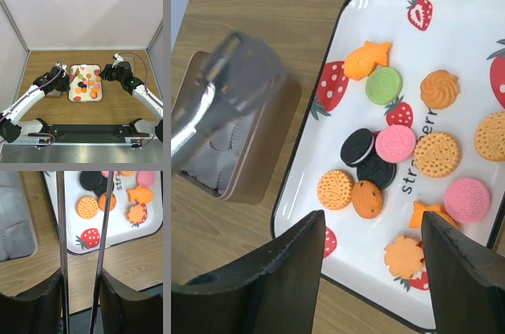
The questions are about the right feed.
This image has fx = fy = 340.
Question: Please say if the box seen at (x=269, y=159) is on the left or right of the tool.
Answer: Left.

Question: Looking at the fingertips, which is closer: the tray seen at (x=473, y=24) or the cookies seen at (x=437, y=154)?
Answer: Looks like the cookies.

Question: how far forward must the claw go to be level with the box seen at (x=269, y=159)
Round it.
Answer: The box seen at (x=269, y=159) is 0.23 meters ahead.

